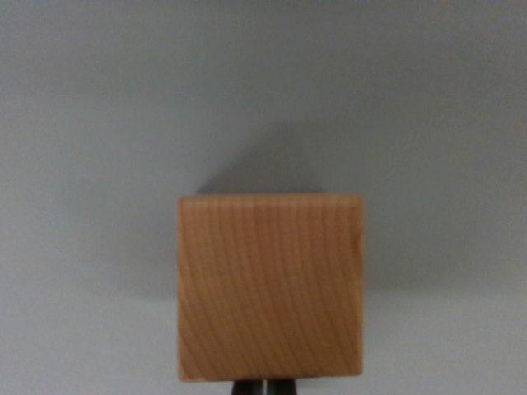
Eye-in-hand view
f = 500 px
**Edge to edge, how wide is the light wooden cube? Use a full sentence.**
The light wooden cube is roughly 44 mm across.

